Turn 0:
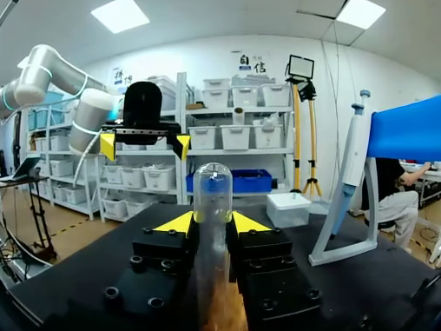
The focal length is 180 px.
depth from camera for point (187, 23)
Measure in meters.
1.87 meters
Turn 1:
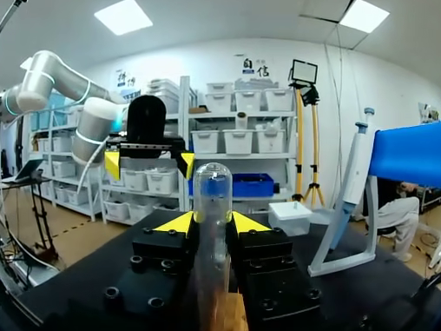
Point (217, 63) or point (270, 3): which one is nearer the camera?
Point (270, 3)
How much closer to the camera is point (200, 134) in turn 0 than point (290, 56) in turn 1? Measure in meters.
0.31 meters
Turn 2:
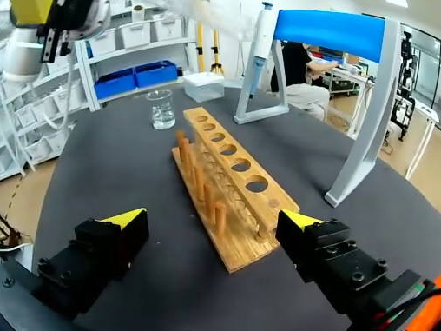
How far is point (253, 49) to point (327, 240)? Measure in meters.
0.36 meters
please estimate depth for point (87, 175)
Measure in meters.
0.30 meters
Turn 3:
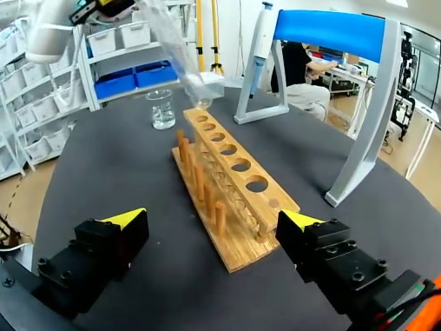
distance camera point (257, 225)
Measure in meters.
0.21 meters
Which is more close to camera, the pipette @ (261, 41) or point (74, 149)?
The pipette @ (261, 41)
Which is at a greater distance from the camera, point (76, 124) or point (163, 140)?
Point (76, 124)
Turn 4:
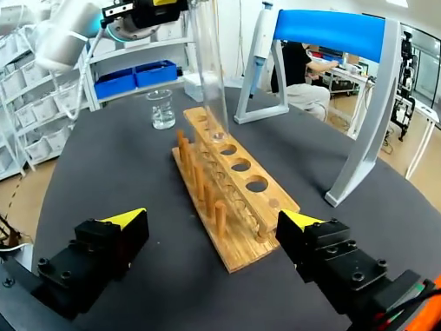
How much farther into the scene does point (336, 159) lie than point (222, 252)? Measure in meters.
0.13 meters
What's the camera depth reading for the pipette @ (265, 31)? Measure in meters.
0.27 meters
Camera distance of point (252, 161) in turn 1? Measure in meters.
2.34 meters
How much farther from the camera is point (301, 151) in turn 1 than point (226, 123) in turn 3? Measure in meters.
1.19 meters
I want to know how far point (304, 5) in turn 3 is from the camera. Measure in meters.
2.12 meters
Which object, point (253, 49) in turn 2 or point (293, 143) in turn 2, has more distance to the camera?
Point (293, 143) in turn 2
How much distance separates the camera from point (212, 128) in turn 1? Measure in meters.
2.24 meters
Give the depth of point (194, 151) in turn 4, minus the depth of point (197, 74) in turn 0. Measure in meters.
-1.95 meters
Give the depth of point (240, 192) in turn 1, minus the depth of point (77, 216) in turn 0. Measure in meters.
-0.28 meters
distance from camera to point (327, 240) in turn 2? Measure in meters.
0.07 meters
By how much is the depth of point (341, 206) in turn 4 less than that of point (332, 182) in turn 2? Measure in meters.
0.04 meters
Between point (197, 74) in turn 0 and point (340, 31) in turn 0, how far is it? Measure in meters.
2.29 meters
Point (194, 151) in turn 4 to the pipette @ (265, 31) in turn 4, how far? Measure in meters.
0.27 meters
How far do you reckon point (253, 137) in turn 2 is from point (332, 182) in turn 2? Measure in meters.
0.19 meters
